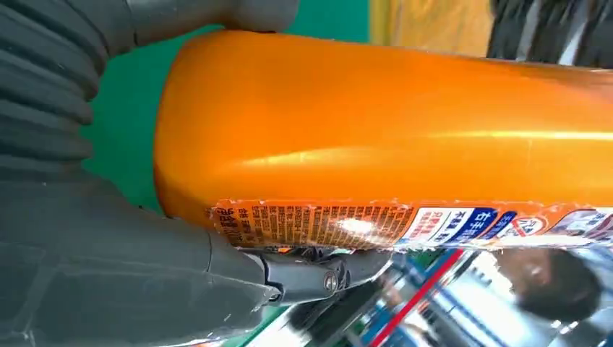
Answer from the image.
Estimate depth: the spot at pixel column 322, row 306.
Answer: I'd estimate 0.830 m.
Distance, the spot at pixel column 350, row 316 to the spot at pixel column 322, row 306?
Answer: Close to 0.152 m.
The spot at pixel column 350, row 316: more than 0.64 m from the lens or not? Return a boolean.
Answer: true
